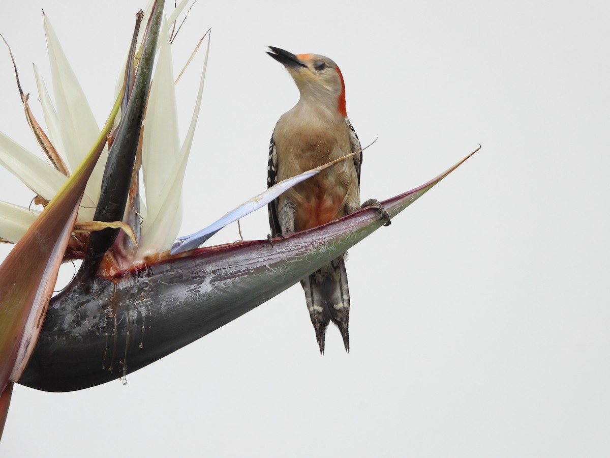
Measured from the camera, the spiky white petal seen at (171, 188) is four hundred ninety-three millimetres away.
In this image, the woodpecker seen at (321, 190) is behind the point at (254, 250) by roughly two hundred two millimetres.
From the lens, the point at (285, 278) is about five hundred three millimetres away.
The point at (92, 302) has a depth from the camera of four hundred seventy-seven millimetres.
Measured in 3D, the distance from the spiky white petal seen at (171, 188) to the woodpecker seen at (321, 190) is two hundred twenty-seven millimetres.
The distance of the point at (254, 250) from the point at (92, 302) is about ninety-six millimetres.
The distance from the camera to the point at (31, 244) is four hundred fifty-four millimetres.
